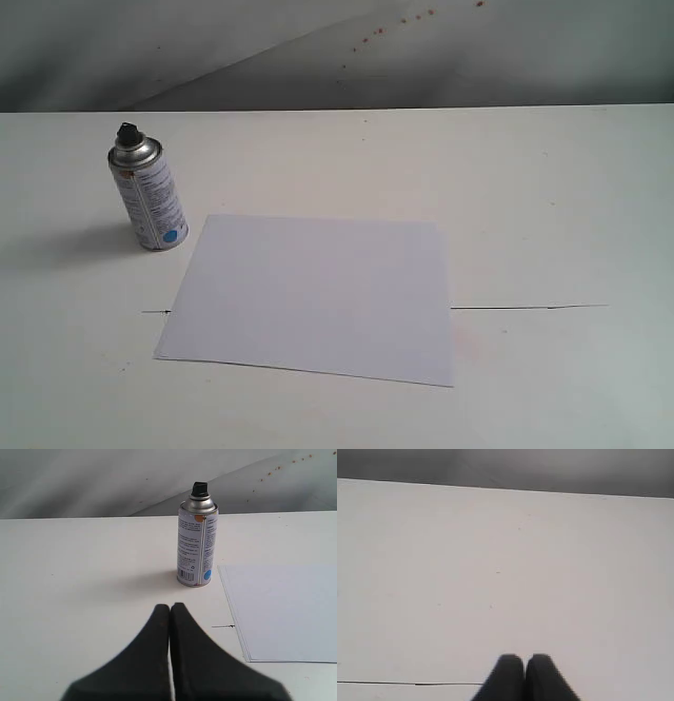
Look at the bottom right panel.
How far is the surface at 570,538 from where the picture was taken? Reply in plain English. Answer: Seen from the camera, the surface at 570,538 lies at a depth of 22.2 inches.
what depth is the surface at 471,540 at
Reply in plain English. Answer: The surface at 471,540 is at a depth of 21.4 inches.
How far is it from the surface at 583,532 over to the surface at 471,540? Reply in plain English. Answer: The actual distance between the surface at 583,532 and the surface at 471,540 is close to 5.8 inches.
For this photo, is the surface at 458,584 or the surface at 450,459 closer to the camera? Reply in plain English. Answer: Out of the surface at 458,584 and the surface at 450,459, closest to the camera is the surface at 458,584.
